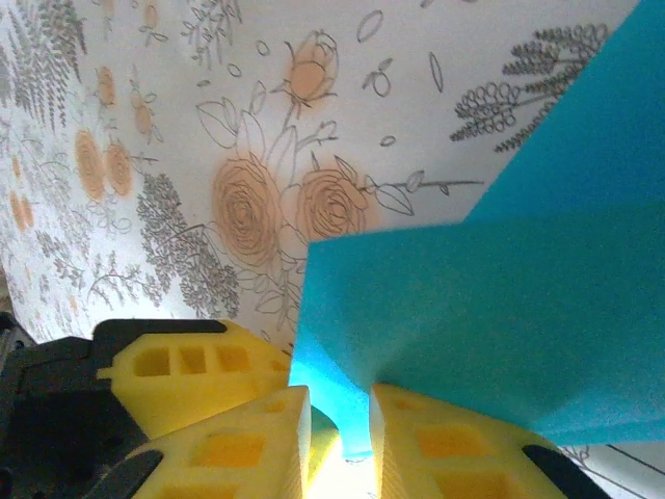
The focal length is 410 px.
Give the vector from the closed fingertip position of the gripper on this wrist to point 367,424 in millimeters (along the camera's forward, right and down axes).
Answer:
(8, 7, 8)

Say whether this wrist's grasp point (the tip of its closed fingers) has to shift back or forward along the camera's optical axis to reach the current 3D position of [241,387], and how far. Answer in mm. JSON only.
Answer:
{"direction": "forward", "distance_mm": 31}

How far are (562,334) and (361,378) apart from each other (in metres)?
0.043

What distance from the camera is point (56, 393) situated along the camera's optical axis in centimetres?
10.3

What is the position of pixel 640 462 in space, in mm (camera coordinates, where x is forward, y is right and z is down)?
(79, 60, 42)

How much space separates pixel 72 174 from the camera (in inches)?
10.17

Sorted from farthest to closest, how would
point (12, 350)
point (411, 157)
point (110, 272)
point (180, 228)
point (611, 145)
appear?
point (110, 272) > point (180, 228) > point (12, 350) > point (411, 157) > point (611, 145)

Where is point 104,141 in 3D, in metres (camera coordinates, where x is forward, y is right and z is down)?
(0.214, -0.123, -0.057)

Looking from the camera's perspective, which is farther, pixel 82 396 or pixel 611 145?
pixel 82 396

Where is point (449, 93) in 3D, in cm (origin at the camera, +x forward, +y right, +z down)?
(8.8, 2.5, -3.4)

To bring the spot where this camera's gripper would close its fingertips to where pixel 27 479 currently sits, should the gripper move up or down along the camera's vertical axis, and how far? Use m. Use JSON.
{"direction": "down", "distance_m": 0.021}

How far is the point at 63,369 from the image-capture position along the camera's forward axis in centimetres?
10.9

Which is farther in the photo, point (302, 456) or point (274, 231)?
point (274, 231)

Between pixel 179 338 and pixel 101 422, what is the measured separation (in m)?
0.031

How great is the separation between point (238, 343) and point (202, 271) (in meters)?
0.052

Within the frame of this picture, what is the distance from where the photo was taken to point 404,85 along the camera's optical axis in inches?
3.71

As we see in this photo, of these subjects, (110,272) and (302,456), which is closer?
(302,456)

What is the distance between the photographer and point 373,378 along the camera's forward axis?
0.087 m

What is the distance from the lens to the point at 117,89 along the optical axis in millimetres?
191

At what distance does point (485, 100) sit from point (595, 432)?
0.071 metres

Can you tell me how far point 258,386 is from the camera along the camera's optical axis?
0.126 metres

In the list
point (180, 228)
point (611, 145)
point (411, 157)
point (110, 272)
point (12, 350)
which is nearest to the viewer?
point (611, 145)

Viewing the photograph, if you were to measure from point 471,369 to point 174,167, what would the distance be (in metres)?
0.147

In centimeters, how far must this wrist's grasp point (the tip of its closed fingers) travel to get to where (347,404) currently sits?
0.5

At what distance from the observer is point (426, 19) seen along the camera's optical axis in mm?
88

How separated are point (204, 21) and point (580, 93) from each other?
122 millimetres

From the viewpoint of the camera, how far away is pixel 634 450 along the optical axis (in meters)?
0.079
